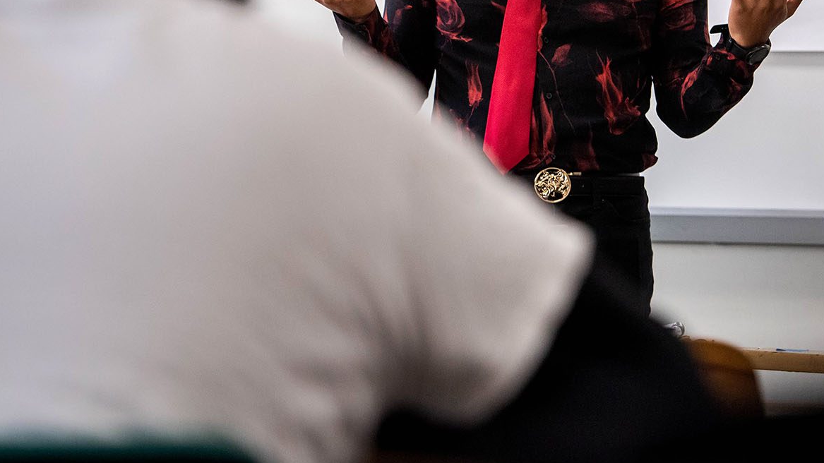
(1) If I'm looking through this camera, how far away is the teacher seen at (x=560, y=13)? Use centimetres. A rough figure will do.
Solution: 242 cm
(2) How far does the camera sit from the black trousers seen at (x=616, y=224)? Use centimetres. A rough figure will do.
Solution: 236 cm
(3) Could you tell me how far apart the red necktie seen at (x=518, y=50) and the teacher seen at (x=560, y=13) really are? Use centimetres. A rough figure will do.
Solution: 8 cm
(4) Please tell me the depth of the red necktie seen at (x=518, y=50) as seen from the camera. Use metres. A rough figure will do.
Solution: 2.41 m
